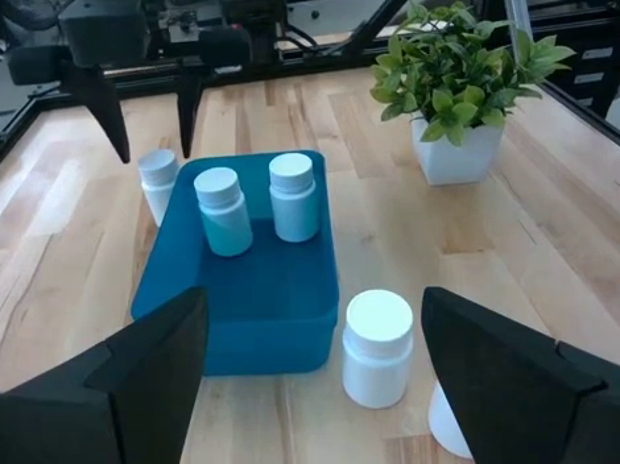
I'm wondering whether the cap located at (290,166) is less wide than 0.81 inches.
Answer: Nope.
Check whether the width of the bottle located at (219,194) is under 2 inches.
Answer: Yep.
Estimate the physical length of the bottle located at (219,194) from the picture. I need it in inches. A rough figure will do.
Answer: My estimate is 3 inches.
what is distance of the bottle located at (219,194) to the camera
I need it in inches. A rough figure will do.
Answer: Depth: 13 inches.
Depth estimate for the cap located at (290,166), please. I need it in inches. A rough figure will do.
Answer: Roughly 14 inches.
